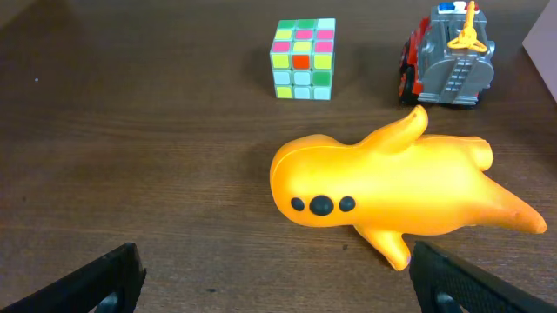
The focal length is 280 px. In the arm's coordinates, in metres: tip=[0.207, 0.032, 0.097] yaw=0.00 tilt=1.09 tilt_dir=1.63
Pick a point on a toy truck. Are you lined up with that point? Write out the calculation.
Toy truck: pixel (448, 54)
Spot straight below the gripper: (298, 307)
Offset right in the picture ≈ 0.121 m
Offset up in the picture ≈ 0.156 m
Picture right, in the arm's axes = (cos(yaw), sin(yaw)) = (cos(0.00), sin(0.00)) = (1.000, 0.000)
Picture up, in the arm's axes = (-sin(yaw), cos(yaw)) = (0.000, 1.000)
Move = offset right × picture right + offset up × picture up = 0.121 × (1.000, 0.000) + 0.156 × (0.000, 1.000) = (0.121, 0.156) m
New position = tip + move = (0.207, 0.032) + (0.121, 0.156) = (0.328, 0.188) m
Distance to move = √(0.121² + 0.156²) = 0.197 m
Lined up (within 0.02 m)? 0.197 ≥ 0.02, so no
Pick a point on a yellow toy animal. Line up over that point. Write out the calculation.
Yellow toy animal: pixel (392, 186)
Spot straight below the gripper: (298, 307)
Offset right in the picture ≈ 0.060 m
Offset up in the picture ≈ 0.054 m
Picture right, in the arm's axes = (cos(yaw), sin(yaw)) = (cos(0.00), sin(0.00)) = (1.000, 0.000)
Picture up, in the arm's axes = (-sin(yaw), cos(yaw)) = (0.000, 1.000)
Move = offset right × picture right + offset up × picture up = 0.060 × (1.000, 0.000) + 0.054 × (0.000, 1.000) = (0.060, 0.054) m
New position = tip + move = (0.207, 0.032) + (0.060, 0.054) = (0.267, 0.086) m
Distance to move = √(0.060² + 0.054²) = 0.081 m
Already lined up (within 0.02 m)? 0.081 ≥ 0.02, so no
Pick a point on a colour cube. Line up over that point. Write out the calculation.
Colour cube: pixel (304, 59)
Spot straight below the gripper: (298, 307)
Offset right in the picture ≈ 0.015 m
Offset up in the picture ≈ 0.191 m
Picture right, in the arm's axes = (cos(yaw), sin(yaw)) = (cos(0.00), sin(0.00)) = (1.000, 0.000)
Picture up, in the arm's axes = (-sin(yaw), cos(yaw)) = (0.000, 1.000)
Move = offset right × picture right + offset up × picture up = 0.015 × (1.000, 0.000) + 0.191 × (0.000, 1.000) = (0.015, 0.191) m
New position = tip + move = (0.207, 0.032) + (0.015, 0.191) = (0.222, 0.223) m
Distance to move = √(0.015² + 0.191²) = 0.192 m
Already lined up (within 0.02 m)? 0.192 ≥ 0.02, so no
